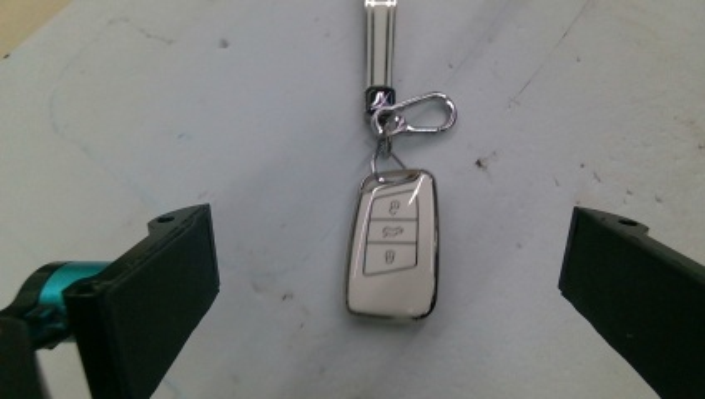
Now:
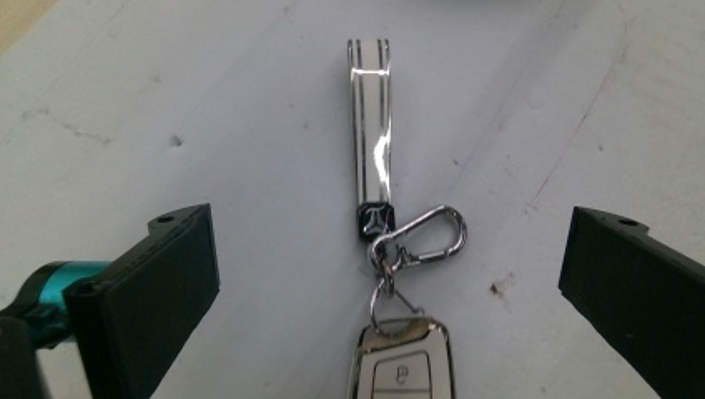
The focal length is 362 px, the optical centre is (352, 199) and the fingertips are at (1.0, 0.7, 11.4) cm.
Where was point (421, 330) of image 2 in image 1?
[412, 174]
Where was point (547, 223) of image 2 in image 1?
[528, 115]
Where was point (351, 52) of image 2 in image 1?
out of view
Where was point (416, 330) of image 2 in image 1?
[408, 177]
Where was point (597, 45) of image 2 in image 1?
out of view
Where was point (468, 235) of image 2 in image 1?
[457, 118]
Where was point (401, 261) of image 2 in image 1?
[399, 129]
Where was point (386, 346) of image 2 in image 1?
[383, 187]
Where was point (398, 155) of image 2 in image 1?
[402, 58]
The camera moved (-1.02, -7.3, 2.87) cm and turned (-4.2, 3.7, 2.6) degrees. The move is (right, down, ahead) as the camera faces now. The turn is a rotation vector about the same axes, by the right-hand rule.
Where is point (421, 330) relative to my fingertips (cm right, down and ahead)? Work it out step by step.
Same point in image 1: (412, 174)
Lens distortion: small
With the camera's turn undone = (412, 174) rotated by (4.2, -3.7, -2.6) degrees = (387, 145)
Parallax in y = 145 - 330 = -185 px
Pixels from centre = 145 - 199 = -54 px
Depth = (focal length × move down - pixels from centre × move ahead) / parallax = (362 × (-7.3) - (-54) × 2.87) / (-185) = (-2642.6 - (-154.98)) / (-185) = -2487.62 / (-185) = 13.4 cm
Right of the camera = (x - centre x) × depth / focal length = (421 - 352) × 13.4 / 362 = 2.6 cm
Down from the camera = (y - centre y) × depth / focal length = (330 - 199) × 13.4 / 362 = 4.8 cm
Offset = (right, down, depth) - fingertips = (2.6, 4.8, 13.4) - (1.0, 0.7, 11.4) = (1.6, 4.1, 2.0) cm
If I closed now, would that point be between the fingertips? no
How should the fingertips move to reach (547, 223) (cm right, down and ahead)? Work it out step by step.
Same point in image 1: (528, 115)
Lens distortion: small
With the camera's turn undone = (528, 115) rotated by (4.2, -3.7, -2.6) degrees = (499, 82)
Parallax in y = 82 - 223 = -141 px
Pixels from centre = 82 - 199 = -117 px
Depth = (focal length × move down - pixels from centre × move ahead) / parallax = (362 × (-7.3) - (-117) × 2.87) / (-141) = (-2642.6 - (-335.79)) / (-141) = -2306.81 / (-141) = 16.4 cm
Right of the camera = (x - centre x) × depth / focal length = (547 - 352) × 16.4 / 362 = 8.8 cm
Down from the camera = (y - centre y) × depth / focal length = (223 - 199) × 16.4 / 362 = 1.1 cm
Offset = (right, down, depth) - fingertips = (8.8, 1.1, 16.4) - (1.0, 0.7, 11.4) = (7.8, 0.4, 5.0) cm
If I closed now, would that point be between the fingertips? no
